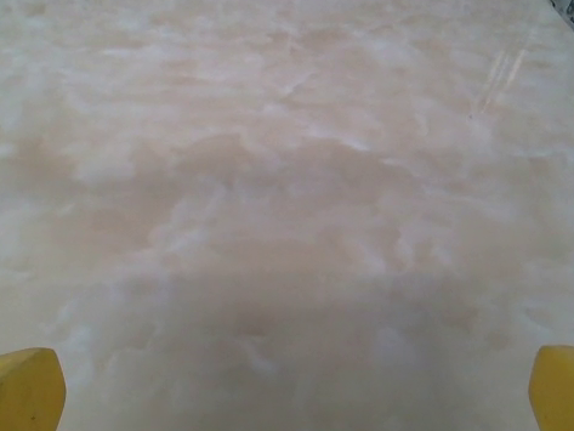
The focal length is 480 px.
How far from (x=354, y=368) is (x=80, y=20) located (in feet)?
0.890

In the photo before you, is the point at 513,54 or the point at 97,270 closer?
the point at 97,270

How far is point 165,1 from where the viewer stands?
1.057 ft

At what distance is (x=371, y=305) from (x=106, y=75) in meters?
0.194

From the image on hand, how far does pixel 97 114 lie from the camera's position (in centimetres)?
24.7

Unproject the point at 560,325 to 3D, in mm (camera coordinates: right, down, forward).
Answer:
(107, 43, 187)

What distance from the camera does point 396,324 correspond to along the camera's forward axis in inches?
7.24

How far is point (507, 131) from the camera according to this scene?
25.8 centimetres

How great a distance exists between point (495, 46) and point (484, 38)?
0.011 m

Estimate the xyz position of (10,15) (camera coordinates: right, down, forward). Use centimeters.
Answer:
(-17.7, -12.8, 30.0)

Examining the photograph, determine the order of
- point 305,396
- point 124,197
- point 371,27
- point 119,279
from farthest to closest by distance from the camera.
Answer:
point 371,27
point 124,197
point 119,279
point 305,396

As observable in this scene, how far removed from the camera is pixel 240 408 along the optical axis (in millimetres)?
163

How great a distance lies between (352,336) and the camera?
0.180 meters

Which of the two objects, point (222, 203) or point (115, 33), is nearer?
point (222, 203)

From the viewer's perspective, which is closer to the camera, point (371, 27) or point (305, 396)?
point (305, 396)

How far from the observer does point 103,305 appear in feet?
0.599

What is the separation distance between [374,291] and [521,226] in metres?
0.081

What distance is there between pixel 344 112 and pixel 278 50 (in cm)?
6.8

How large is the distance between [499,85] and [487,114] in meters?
0.033

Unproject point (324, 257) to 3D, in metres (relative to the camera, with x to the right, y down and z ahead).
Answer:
(0.016, 0.018, 0.201)

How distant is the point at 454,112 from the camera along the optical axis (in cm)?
26.6

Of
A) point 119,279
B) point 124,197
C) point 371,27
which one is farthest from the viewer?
point 371,27

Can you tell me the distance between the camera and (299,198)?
220mm
